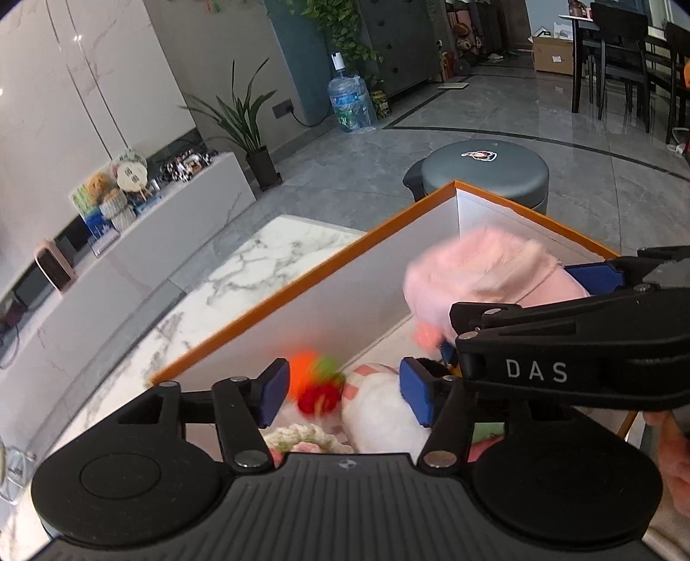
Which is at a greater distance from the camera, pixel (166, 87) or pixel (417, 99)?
pixel (417, 99)
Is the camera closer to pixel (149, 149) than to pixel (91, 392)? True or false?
false
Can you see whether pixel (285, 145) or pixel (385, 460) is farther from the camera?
pixel (285, 145)
